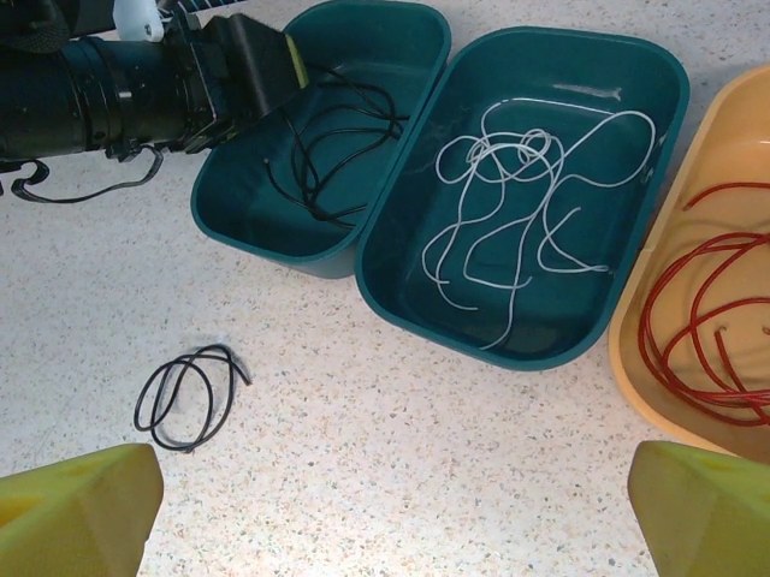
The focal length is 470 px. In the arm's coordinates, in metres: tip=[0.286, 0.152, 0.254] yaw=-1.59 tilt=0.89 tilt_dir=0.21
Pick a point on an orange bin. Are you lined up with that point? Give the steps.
Orange bin: pixel (730, 144)
Going straight down, the gripper lands at: (495, 485)
Error right in the picture ≈ 0.185 m
Error up in the picture ≈ 0.218 m
Picture right, in the arm's axes = (cos(yaw), sin(yaw)) = (cos(-1.59), sin(-1.59)) = (-0.019, -1.000)
Picture up, in the arm's axes = (-sin(yaw), cos(yaw)) = (1.000, -0.019)
Move = error right · picture right + error up · picture up = 0.185 · (-0.019, -1.000) + 0.218 · (1.000, -0.019) = (0.214, -0.189) m
New position = tip + move = (0.286, 0.152) + (0.214, -0.189) = (0.500, -0.037) m
Length of the move = √(0.214² + (-0.189)²) = 0.286 m
Lined up (within 0.02 m)? 0.286 ≥ 0.02, so no
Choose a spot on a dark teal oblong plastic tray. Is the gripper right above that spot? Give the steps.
Dark teal oblong plastic tray: pixel (549, 69)
Going straight down, the gripper lands at: (495, 485)
Error right in the picture ≈ 0.073 m
Error up in the picture ≈ 0.295 m
Picture right, in the arm's axes = (cos(yaw), sin(yaw)) = (cos(-1.59), sin(-1.59)) = (-0.019, -1.000)
Picture up, in the arm's axes = (-sin(yaw), cos(yaw)) = (1.000, -0.019)
Move = error right · picture right + error up · picture up = 0.073 · (-0.019, -1.000) + 0.295 · (1.000, -0.019) = (0.294, -0.079) m
New position = tip + move = (0.286, 0.152) + (0.294, -0.079) = (0.580, 0.073) m
Length of the move = √(0.294² + (-0.079)²) = 0.304 m
Lined up (within 0.02 m)? 0.304 ≥ 0.02, so no
